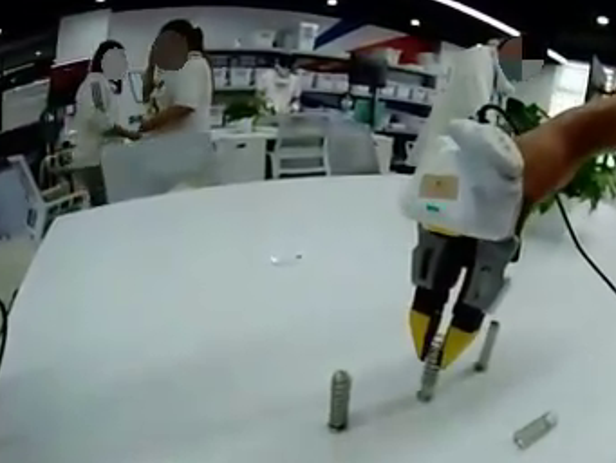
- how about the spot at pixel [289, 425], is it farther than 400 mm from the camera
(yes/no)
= no
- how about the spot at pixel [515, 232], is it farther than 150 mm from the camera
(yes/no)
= yes
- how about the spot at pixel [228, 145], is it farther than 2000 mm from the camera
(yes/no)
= yes
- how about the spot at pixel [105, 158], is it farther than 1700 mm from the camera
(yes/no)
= no
